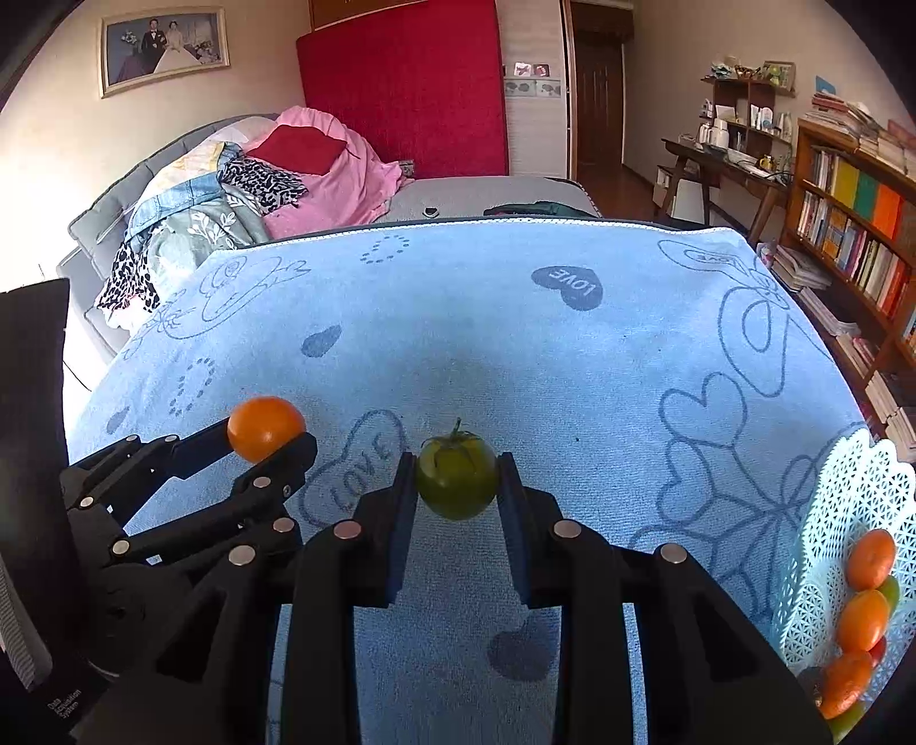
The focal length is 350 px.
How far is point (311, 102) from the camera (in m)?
2.325
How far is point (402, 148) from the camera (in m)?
2.535
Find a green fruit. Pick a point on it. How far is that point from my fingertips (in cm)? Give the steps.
Where the fingertips would meet: pixel (456, 473), depth ≈ 12.9 cm
Green fruit: pixel (456, 476), depth ≈ 10.6 cm
Ahead = object depth - fingertip depth = 10.6 - 12.9 = -2.3 cm
Right of the fingertips ≈ 0.0 cm
Down from the fingertips ≈ -0.5 cm
Straight-line distance = √(ahead² + right² + down²) = √((-2.3)² + 0.0² + (-0.5)²) = 2.4 cm
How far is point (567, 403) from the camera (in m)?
0.208
